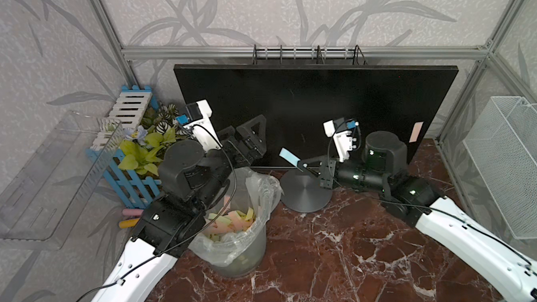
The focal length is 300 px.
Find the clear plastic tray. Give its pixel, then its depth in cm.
(43, 203), 69.3 cm
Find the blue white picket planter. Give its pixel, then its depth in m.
(129, 109), 0.957 m
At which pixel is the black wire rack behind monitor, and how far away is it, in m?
(259, 53), 0.958 m
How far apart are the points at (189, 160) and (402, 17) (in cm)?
82.0
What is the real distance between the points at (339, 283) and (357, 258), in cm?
9.8
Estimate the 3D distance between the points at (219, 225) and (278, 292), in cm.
26.1
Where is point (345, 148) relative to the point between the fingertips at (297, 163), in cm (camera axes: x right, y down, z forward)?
9.8, -3.2, -4.5
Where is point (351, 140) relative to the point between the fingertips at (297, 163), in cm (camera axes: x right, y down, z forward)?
11.2, -4.9, -4.6
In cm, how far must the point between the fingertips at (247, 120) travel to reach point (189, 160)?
20.7
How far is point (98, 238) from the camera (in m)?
0.89
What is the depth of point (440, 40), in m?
0.96
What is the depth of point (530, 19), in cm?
82.7
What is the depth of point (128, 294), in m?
0.40
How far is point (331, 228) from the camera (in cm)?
97.5
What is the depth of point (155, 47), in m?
0.96
